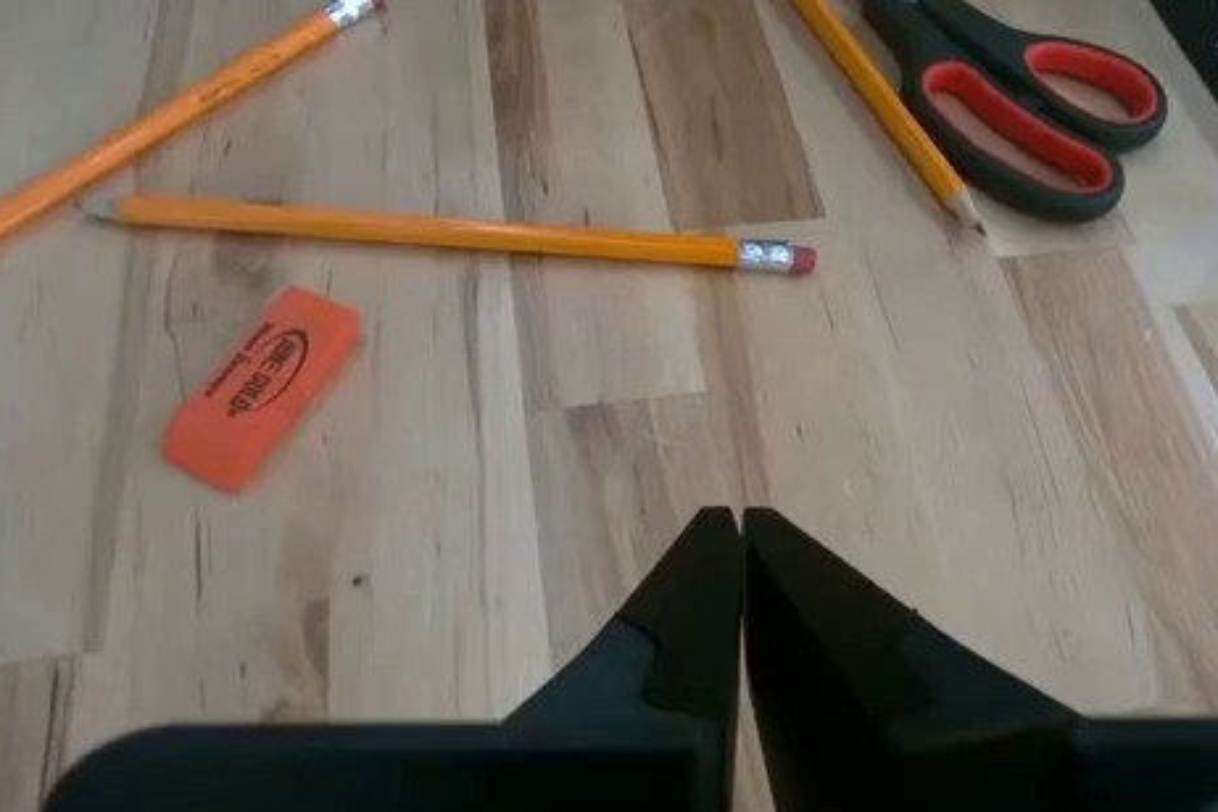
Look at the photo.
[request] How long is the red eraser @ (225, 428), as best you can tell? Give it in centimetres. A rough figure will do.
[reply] 5 cm
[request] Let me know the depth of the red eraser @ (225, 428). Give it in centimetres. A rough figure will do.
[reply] 19 cm
